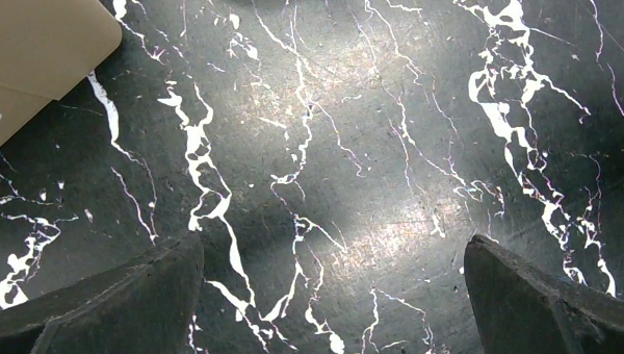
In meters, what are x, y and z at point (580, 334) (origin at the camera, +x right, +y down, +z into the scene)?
(0.048, 0.028, 0.076)

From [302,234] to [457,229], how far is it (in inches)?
4.09

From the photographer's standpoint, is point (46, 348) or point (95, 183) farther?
point (95, 183)

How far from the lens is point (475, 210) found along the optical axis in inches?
11.68

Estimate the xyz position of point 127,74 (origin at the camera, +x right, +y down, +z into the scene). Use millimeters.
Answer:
(-111, -62, 278)

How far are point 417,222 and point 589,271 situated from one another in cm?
13.2

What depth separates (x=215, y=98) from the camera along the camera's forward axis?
0.28 metres

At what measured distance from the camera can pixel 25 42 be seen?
0.20m

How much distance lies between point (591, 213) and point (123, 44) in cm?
32.8

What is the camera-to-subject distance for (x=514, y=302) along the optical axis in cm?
10.4

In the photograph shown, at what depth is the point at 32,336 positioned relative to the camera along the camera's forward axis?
0.07 metres

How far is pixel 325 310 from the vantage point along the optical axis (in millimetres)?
291

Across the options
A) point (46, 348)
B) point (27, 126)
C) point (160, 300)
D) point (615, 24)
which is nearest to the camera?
point (46, 348)

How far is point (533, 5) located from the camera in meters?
0.30

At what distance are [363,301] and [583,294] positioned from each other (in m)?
0.21

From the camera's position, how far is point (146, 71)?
0.915 ft

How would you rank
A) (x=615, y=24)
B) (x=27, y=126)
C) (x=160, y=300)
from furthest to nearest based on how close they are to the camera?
(x=615, y=24), (x=27, y=126), (x=160, y=300)

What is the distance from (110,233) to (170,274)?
0.580ft

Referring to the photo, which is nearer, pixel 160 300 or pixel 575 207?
pixel 160 300

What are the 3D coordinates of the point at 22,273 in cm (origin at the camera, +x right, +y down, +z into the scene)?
(-17.3, 5.8, 27.6)

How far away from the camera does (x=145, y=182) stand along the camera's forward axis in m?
0.28

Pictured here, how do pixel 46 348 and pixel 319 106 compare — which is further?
pixel 319 106

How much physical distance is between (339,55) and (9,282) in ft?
0.80
